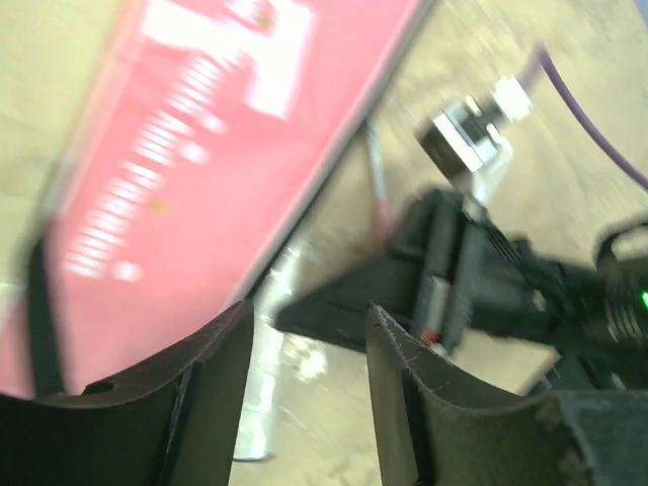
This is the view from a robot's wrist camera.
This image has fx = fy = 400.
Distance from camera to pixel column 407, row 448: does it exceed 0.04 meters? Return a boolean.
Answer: true
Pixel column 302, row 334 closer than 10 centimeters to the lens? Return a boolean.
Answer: false
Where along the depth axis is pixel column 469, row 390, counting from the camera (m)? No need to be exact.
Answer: 0.07 meters
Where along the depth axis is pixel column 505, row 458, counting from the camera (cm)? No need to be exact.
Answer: 4 centimeters
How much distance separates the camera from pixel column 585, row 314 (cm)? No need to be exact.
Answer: 21 centimeters
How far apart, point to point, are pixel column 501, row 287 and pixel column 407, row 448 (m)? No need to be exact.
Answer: 0.17 meters
